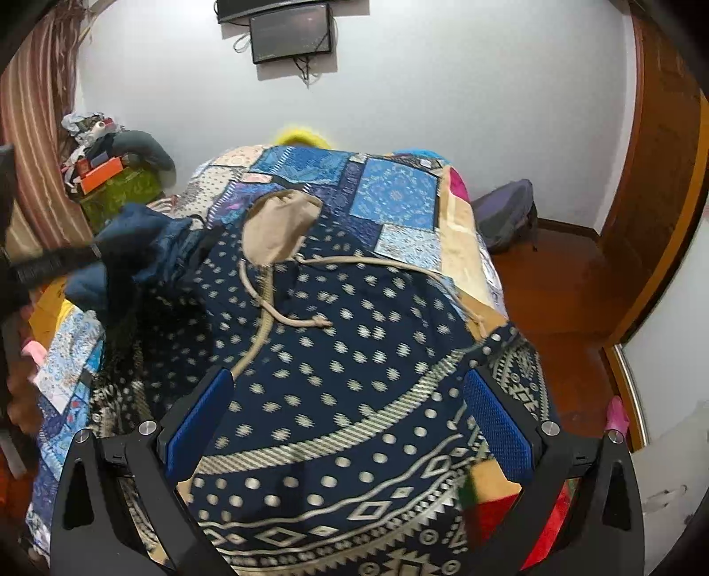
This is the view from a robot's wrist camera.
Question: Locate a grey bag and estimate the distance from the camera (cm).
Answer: (x=510, y=217), 114.2cm

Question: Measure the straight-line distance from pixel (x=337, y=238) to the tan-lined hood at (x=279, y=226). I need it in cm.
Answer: 7.9cm.

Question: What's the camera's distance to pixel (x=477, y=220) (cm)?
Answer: 122.4cm.

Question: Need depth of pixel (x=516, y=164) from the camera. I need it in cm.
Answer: 123.1cm.

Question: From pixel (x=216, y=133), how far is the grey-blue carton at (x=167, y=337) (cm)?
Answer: I don't see the grey-blue carton anywhere in the frame.

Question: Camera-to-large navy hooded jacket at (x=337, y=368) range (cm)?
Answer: 23.9cm.

